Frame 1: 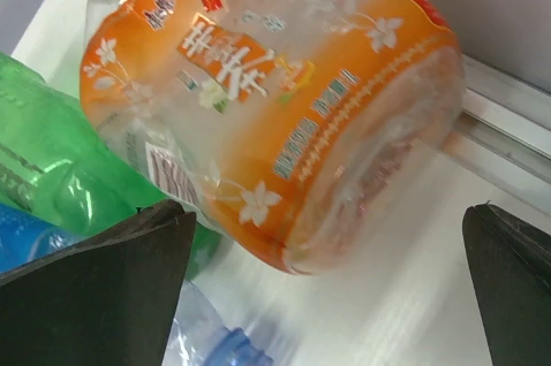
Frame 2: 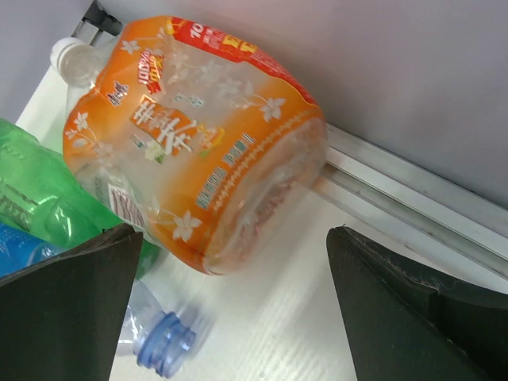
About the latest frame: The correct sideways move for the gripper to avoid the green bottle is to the right.
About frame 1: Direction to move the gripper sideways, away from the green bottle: right.
